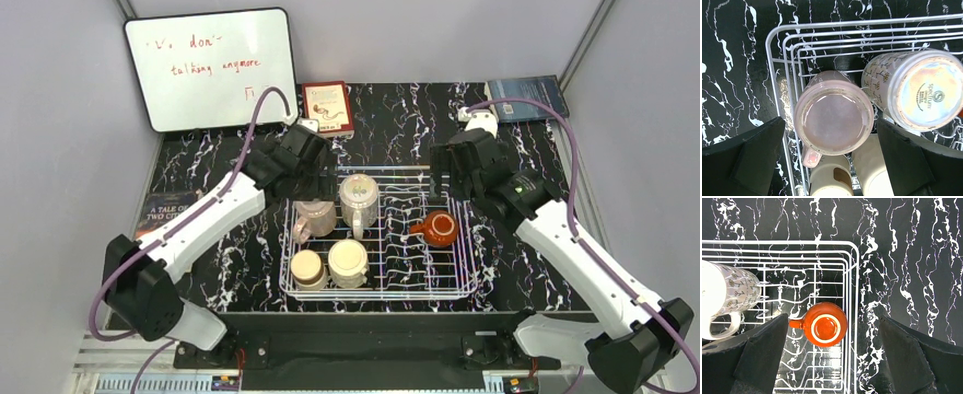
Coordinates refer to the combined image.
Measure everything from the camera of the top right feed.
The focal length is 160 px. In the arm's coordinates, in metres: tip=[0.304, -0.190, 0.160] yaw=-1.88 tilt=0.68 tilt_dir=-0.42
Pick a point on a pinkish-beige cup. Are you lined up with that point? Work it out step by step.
Pinkish-beige cup: at (833, 118)
Going straight down, the gripper lands at: (830, 116)
Offset right in the picture ≈ 0.004 m
Offset up in the picture ≈ -0.003 m
Picture right, in the arm's axes = (cos(yaw), sin(yaw)) = (cos(-1.88), sin(-1.88)) = (-0.304, -0.953)
Picture up, in the arm's axes = (-sin(yaw), cos(yaw)) = (0.953, -0.304)
Move = offset right × picture right + offset up × picture up = 0.004 × (-0.304, -0.953) + (-0.003) × (0.953, -0.304) = (-0.004, -0.003) m
Target = tip + move = (0.304, -0.190) + (-0.004, -0.003) = (0.300, -0.193) m
Length of the move = √((-0.004)² + (-0.003)²) = 0.005 m
Lined up (within 0.02 m)? 0.005 < 0.02, so yes
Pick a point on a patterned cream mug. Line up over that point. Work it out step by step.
Patterned cream mug: at (914, 87)
Going straight down, the gripper lands at: (830, 116)
Offset right in the picture ≈ 0.082 m
Offset up in the picture ≈ 0.029 m
Picture right, in the arm's axes = (cos(yaw), sin(yaw)) = (cos(-1.88), sin(-1.88)) = (-0.304, -0.953)
Picture up, in the arm's axes = (-sin(yaw), cos(yaw)) = (0.953, -0.304)
Move = offset right × picture right + offset up × picture up = 0.082 × (-0.304, -0.953) + 0.029 × (0.953, -0.304) = (0.003, -0.087) m
Target = tip + move = (0.304, -0.190) + (0.003, -0.087) = (0.307, -0.277) m
Length of the move = √(0.003² + (-0.087)²) = 0.087 m
Already lined up (within 0.02 m)? 0.087 ≥ 0.02, so no
